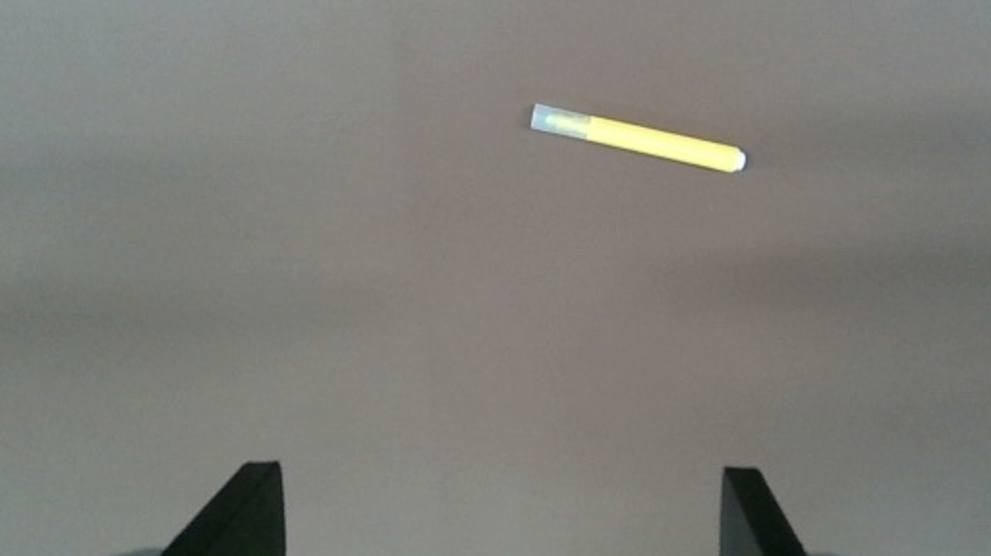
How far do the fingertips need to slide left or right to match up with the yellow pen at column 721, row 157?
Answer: From here, 11.2 cm to the right.
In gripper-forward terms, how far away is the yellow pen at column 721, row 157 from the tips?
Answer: Looks like 30.3 cm.
